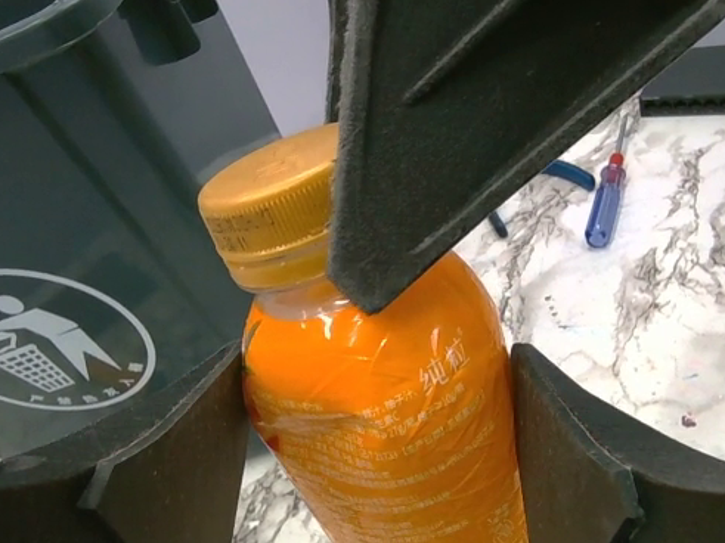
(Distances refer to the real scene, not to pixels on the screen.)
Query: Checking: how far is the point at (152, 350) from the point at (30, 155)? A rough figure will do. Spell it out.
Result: one hundred forty-three millimetres
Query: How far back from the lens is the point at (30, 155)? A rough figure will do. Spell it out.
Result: two hundred eighty millimetres
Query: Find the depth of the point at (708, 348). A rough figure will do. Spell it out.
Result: three hundred eighty-nine millimetres
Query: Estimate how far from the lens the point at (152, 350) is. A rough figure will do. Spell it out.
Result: three hundred seventy-six millimetres
